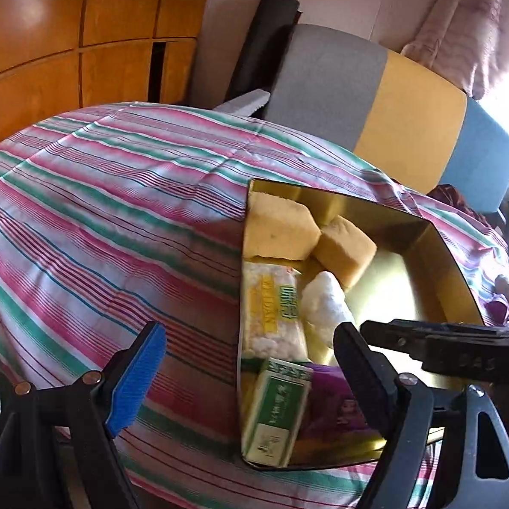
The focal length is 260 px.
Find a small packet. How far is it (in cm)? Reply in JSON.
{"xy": [275, 332], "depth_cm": 19.2}
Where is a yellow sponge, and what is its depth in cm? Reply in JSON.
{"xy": [282, 228], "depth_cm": 24.9}
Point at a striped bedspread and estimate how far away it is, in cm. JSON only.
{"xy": [101, 220], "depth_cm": 26.7}
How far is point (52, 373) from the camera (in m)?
0.146
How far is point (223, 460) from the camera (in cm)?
13.9
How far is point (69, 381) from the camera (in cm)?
14.8
